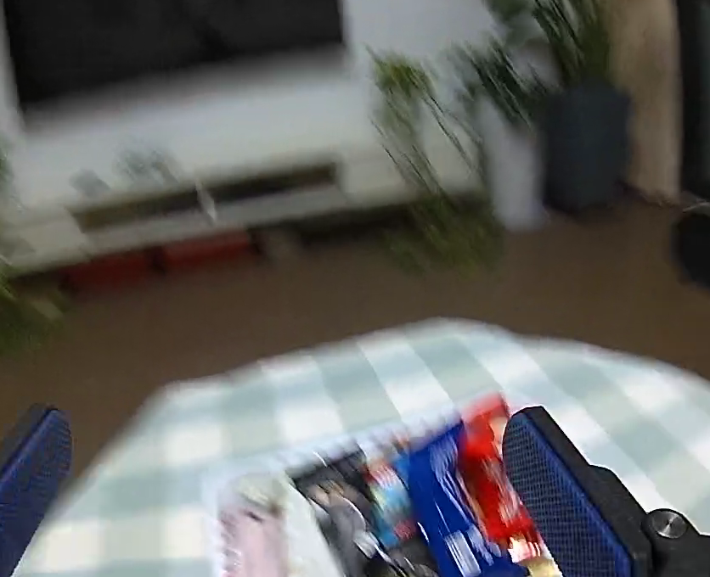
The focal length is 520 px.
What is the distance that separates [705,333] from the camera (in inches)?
51.87

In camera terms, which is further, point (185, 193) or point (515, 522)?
point (185, 193)

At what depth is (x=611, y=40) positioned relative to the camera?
6.349 feet

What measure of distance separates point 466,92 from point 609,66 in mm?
640

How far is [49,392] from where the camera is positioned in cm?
131.2

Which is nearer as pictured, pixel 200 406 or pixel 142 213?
pixel 200 406

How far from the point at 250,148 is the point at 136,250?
59.7 cm

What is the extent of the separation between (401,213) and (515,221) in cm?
47.7

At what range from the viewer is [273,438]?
47.7 cm

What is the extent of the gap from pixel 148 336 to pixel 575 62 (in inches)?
75.36

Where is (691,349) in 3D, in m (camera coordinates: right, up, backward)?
(0.959, -0.179, -1.260)

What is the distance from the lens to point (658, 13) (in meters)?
1.85

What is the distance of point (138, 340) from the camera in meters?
1.55

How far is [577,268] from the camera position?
68.81 inches

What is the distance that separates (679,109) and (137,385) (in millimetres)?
2478

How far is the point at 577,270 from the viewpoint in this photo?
1.74m

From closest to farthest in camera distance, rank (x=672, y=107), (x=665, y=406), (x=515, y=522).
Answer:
(x=515, y=522)
(x=665, y=406)
(x=672, y=107)

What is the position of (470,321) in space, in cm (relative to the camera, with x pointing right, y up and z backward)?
(34.0, -9.7, -152.5)

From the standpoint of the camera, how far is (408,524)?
12.67 inches

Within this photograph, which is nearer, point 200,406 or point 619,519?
point 619,519

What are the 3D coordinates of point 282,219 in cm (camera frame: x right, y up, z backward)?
(-27.2, 26.1, -195.8)

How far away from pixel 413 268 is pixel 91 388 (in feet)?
3.72

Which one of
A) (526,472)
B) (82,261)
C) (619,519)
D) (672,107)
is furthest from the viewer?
(672,107)
